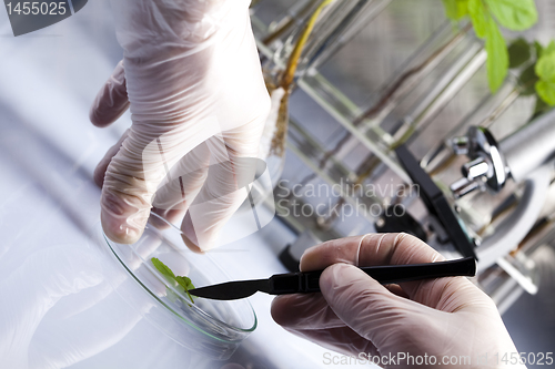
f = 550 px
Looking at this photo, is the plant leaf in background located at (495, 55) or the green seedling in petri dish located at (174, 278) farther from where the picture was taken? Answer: plant leaf in background
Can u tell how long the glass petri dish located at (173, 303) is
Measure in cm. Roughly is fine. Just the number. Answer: 11
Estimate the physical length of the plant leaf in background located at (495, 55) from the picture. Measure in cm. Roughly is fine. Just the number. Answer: 6
